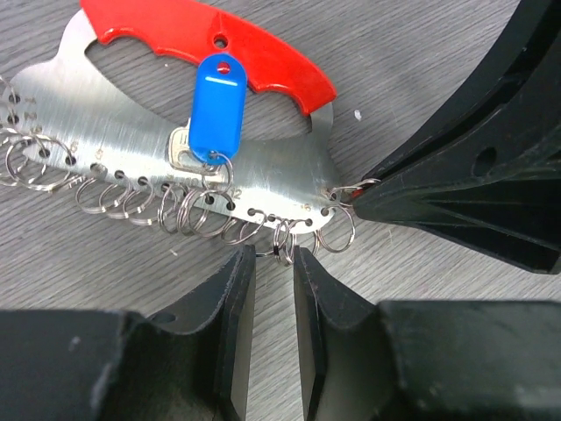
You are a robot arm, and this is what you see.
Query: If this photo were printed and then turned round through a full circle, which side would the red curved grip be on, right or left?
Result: Left
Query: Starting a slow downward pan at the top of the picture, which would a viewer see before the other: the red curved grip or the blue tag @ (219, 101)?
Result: The red curved grip
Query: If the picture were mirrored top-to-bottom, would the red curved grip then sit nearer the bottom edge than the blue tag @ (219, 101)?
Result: Yes
